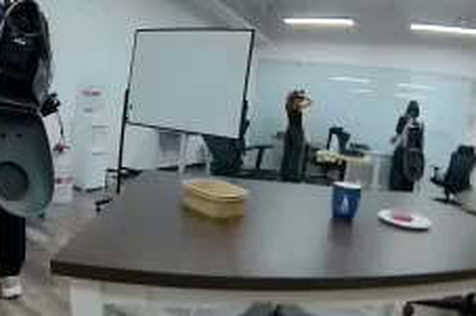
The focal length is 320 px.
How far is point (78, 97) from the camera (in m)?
3.312
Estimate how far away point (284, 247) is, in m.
0.597
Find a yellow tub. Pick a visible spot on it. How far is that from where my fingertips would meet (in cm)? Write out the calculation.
Where the fingertips would meet: pixel (288, 294), depth ≈ 11.0 cm
Yellow tub: pixel (214, 199), depth ≈ 72.4 cm
Ahead = object depth − fingertip depth = 72.4 − 11.0 = 61.4 cm
Right of the fingertips ≈ -12.7 cm
Down from the fingertips ≈ 6.4 cm
Distance = √(ahead² + right² + down²) = √(61.4² + (-12.7)² + 6.4²) = 63.0 cm
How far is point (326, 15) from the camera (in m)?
6.231
